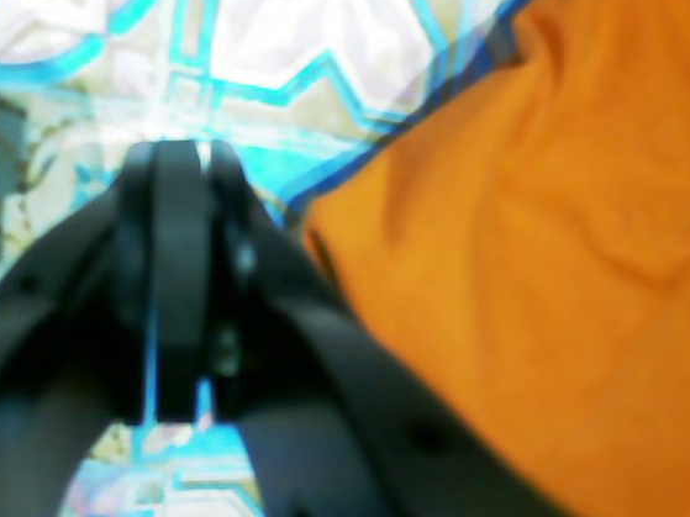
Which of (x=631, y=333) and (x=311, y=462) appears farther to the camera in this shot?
(x=631, y=333)

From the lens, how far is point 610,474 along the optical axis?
246 mm

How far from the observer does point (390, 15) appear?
0.183m

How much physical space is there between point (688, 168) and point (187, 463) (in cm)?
17.9

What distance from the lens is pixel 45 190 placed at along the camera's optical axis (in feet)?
0.471

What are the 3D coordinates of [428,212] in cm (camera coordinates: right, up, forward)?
(2.0, 1.2, 18.6)

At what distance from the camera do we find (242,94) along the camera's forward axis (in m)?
0.165

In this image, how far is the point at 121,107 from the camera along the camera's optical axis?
0.489 ft

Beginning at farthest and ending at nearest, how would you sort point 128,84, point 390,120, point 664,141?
1. point 664,141
2. point 390,120
3. point 128,84

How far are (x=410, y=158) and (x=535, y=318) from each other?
7.0 centimetres

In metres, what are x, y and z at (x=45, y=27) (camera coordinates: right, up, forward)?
(-0.066, 0.051, 0.136)

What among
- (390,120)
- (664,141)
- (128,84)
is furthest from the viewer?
(664,141)

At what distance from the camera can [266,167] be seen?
0.568 ft

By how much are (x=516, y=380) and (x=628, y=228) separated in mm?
59

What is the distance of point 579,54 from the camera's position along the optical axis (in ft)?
0.671

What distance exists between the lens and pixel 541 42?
19.9 cm

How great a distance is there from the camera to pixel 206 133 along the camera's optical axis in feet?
0.532

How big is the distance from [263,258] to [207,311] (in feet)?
0.035

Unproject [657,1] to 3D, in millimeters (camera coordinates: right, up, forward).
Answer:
(87, 75, 217)

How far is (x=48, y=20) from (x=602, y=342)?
0.635 ft

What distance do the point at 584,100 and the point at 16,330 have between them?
0.183 meters

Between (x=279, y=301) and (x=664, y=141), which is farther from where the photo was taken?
(x=664, y=141)
